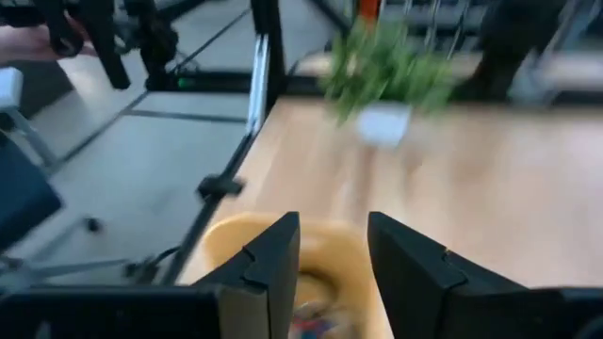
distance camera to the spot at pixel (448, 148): 0.42 m
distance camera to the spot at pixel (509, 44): 0.42 m
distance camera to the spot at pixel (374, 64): 0.35 m
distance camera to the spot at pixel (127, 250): 1.29 m
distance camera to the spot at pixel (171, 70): 0.59 m
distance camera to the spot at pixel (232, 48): 2.72 m
